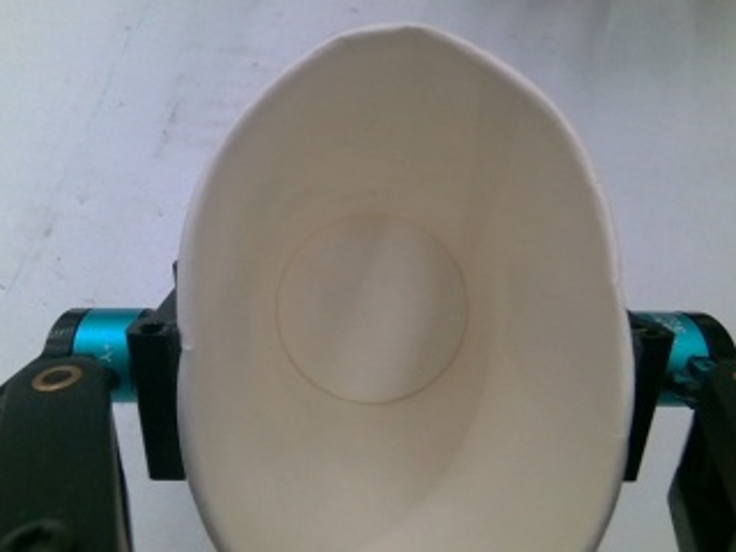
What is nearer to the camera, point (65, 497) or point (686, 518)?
point (65, 497)

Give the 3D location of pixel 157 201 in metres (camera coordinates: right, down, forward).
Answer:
(-0.092, -0.033, 0.211)

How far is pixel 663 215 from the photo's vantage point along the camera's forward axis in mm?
212

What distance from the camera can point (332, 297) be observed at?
0.110 metres

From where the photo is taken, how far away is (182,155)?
0.220 meters

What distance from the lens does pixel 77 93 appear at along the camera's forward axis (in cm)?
23.2

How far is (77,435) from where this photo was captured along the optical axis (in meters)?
0.053

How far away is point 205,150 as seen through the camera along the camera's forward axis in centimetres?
22.1

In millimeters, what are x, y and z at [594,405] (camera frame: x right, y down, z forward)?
(33, 19, 74)

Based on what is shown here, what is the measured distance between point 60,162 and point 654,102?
271 mm

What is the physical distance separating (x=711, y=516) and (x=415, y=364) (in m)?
0.055

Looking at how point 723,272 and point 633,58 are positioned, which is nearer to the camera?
point 723,272

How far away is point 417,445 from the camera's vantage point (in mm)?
95

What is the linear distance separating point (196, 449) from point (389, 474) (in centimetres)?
3.8

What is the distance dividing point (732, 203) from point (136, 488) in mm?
257

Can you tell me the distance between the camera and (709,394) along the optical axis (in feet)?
0.221

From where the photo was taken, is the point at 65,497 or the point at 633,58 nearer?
the point at 65,497
